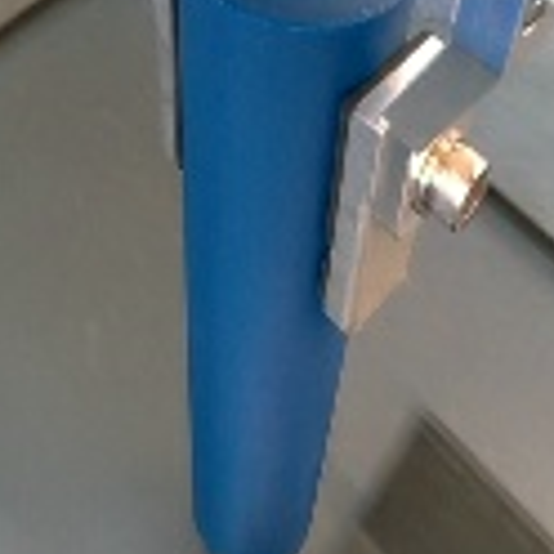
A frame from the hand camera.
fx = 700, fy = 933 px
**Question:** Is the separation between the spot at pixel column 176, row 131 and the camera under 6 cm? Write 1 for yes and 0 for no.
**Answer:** 0

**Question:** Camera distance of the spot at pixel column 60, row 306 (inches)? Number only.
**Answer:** 11.2

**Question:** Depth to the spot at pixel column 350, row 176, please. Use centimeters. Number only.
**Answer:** 12.8

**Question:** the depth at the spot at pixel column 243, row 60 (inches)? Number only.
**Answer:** 4.8

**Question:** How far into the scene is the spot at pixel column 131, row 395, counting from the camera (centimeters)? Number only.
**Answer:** 27.1

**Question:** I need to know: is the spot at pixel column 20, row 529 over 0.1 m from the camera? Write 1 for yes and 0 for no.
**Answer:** 1

